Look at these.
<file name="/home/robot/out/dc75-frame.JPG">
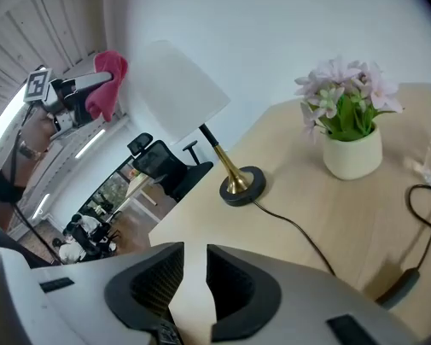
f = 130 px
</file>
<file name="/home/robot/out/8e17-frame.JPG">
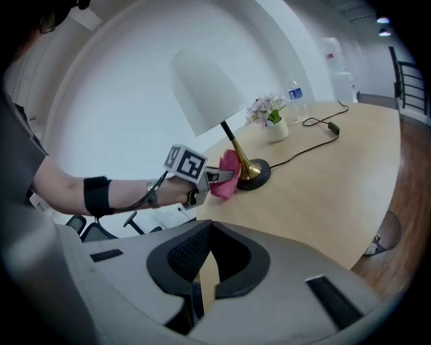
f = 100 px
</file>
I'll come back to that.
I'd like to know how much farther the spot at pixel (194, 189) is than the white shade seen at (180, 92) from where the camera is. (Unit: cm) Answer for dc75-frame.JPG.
32.4
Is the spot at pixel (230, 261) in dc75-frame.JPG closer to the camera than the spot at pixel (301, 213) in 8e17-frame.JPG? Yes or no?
yes
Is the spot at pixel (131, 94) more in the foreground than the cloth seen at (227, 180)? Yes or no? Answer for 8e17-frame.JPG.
no
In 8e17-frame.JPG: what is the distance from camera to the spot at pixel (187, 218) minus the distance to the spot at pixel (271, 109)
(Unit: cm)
95.1
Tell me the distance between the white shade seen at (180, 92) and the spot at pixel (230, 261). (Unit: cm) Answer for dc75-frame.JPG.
23.9
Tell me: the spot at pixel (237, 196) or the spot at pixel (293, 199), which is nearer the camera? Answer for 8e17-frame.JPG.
spot at pixel (293, 199)
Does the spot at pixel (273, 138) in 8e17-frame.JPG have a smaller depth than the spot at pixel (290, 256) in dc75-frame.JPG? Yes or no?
no
